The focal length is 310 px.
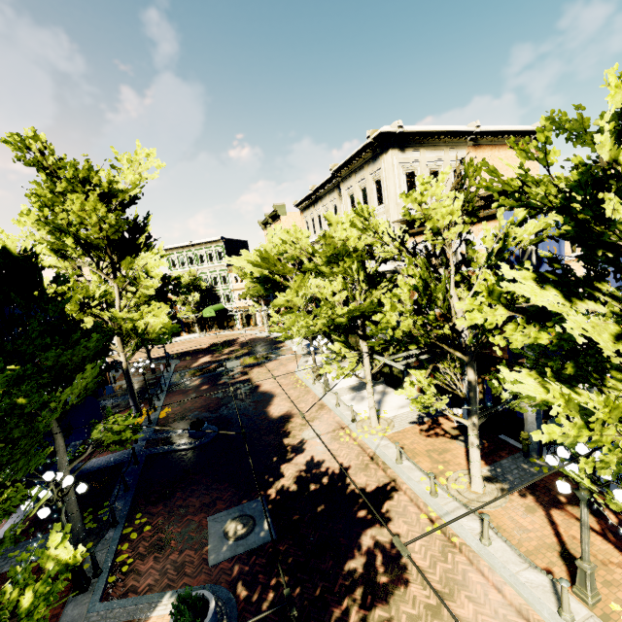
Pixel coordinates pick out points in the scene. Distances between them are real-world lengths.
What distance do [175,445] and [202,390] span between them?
818cm

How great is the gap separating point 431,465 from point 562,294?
951cm

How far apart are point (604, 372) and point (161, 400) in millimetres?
24223

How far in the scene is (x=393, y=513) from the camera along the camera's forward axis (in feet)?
33.2

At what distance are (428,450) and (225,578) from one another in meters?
8.48

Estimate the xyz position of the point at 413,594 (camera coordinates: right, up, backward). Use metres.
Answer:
(2.53, -6.98, -7.66)

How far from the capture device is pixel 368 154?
17328 mm

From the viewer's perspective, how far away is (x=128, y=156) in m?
20.3

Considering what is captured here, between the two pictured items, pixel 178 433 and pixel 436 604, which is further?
pixel 178 433

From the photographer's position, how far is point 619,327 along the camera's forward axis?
14.4 feet

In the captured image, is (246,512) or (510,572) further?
(246,512)

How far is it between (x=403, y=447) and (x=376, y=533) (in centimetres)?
434

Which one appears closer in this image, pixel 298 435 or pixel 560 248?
pixel 560 248

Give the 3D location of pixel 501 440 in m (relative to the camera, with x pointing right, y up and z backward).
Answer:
(7.79, -5.32, -12.76)

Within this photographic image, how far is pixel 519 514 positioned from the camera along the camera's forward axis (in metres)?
9.27

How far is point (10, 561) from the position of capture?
33.9 feet

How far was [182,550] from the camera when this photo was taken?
991cm

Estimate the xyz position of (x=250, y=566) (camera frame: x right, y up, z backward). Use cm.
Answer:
(-177, -741, -904)

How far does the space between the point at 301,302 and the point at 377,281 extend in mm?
9112

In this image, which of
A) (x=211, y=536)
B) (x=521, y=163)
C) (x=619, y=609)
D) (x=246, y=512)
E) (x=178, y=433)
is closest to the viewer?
(x=521, y=163)

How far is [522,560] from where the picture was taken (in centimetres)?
794

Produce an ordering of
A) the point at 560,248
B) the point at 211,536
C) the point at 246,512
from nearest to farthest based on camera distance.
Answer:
the point at 560,248, the point at 211,536, the point at 246,512

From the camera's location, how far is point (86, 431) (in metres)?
11.9
